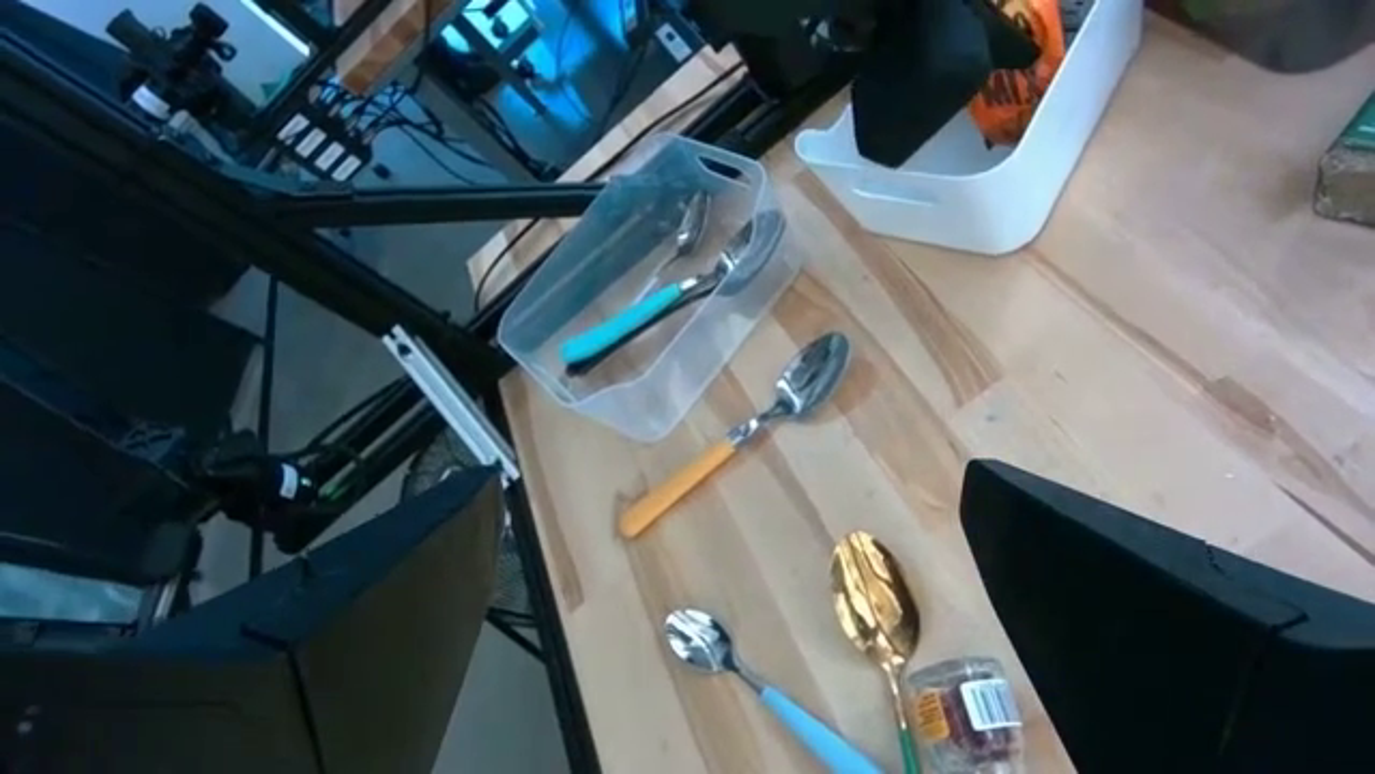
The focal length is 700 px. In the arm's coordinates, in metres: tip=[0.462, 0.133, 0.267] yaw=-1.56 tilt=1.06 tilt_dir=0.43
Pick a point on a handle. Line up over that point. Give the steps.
Handle: at (656, 502)
Spot straight below the gripper: (1089, 701)
Error right in the image ≈ -0.218 m
Error up in the image ≈ 0.135 m
Image right, in the arm's axes = (cos(yaw), sin(yaw)) = (cos(-1.56), sin(-1.56)) = (0.011, -1.000)
Image up, in the arm's axes = (-sin(yaw), cos(yaw)) = (1.000, 0.011)
Move = error right × image right + error up × image up = -0.218 × (0.011, -1.000) + 0.135 × (1.000, 0.011) = (0.133, 0.219) m
Goal = tip + move = (0.462, 0.133) + (0.133, 0.219) = (0.595, 0.352) m
Distance to move = √(0.133² + 0.219²) = 0.256 m
Lined up before moving (within 0.02 m)? 0.256 ≥ 0.02, so no
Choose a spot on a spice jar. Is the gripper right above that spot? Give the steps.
Spice jar: at (957, 691)
Spot straight below the gripper: (1089, 701)
Error right in the image ≈ -0.042 m
Error up in the image ≈ 0.002 m
Image right, in the arm's axes = (cos(yaw), sin(yaw)) = (cos(-1.56), sin(-1.56)) = (0.011, -1.000)
Image up, in the arm's axes = (-sin(yaw), cos(yaw)) = (1.000, 0.011)
Move = error right × image right + error up × image up = -0.042 × (0.011, -1.000) + 0.002 × (1.000, 0.011) = (0.002, 0.042) m
Goal = tip + move = (0.462, 0.133) + (0.002, 0.042) = (0.464, 0.175) m
Distance to move = √(0.002² + 0.042²) = 0.042 m
Lined up (within 0.02 m)? 0.042 ≥ 0.02, so no
